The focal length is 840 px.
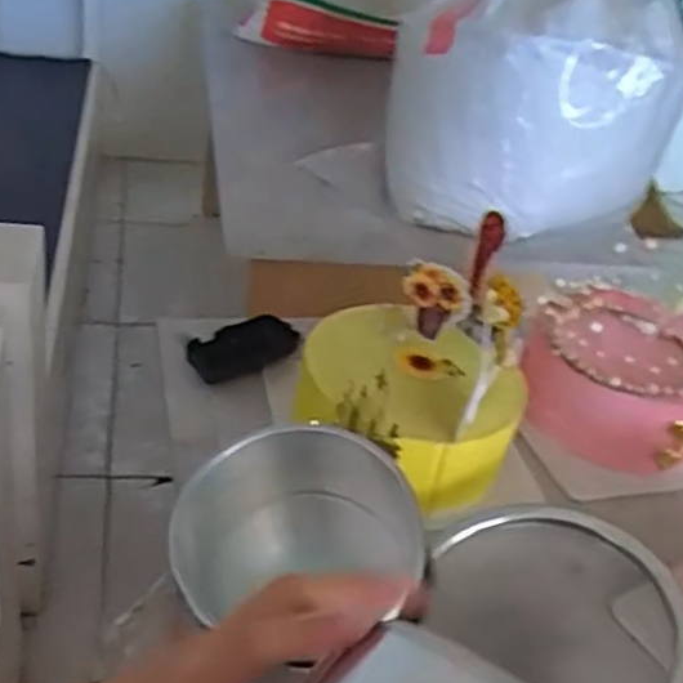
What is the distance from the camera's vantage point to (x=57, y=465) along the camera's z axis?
1.294m

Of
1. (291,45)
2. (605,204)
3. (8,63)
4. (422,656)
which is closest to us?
(422,656)

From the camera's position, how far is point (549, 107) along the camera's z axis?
99.9cm

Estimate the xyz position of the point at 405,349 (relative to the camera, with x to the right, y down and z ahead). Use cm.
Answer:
(5.3, 0.7, 71.8)

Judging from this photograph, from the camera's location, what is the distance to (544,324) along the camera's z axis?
758mm

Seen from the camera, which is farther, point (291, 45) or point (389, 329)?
point (291, 45)

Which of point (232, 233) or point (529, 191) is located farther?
point (232, 233)

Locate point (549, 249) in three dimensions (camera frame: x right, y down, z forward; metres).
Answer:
(0.259, -0.116, 1.096)

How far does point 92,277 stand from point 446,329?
1.123 metres

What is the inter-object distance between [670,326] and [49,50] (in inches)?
61.06

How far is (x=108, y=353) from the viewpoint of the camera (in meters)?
1.518

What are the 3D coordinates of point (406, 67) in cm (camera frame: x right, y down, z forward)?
(8.1, -34.9, 108.6)

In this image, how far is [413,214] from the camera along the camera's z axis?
1.082 m

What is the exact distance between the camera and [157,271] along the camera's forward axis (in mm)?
1697

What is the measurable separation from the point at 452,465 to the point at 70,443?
0.866 metres

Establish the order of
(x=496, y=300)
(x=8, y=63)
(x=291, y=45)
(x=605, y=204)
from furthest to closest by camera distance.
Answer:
(x=8, y=63) > (x=291, y=45) > (x=605, y=204) > (x=496, y=300)

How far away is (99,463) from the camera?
1.306 metres

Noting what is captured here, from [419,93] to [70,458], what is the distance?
2.502 ft

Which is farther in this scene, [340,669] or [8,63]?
[8,63]

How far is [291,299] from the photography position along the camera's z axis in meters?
1.061

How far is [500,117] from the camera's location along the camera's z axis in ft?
3.312

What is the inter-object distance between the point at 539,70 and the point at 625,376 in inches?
17.78

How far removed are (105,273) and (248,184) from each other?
59.6 cm
